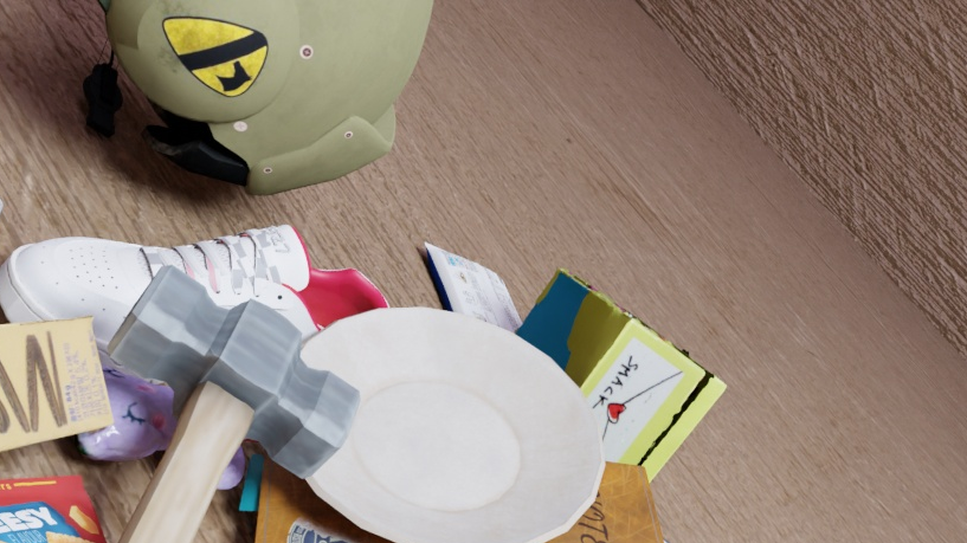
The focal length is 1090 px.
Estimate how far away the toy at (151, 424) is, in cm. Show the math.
Opposite edges: (80, 433), (235, 487)
True span ≈ 8.7 cm
Span in the image = sqrt((235 - 80)^2 + (487 - 433)^2) = 164 px
Depth = focal length * true span / span in the image = 1090 * 8.7 / 164 = 57.8 cm
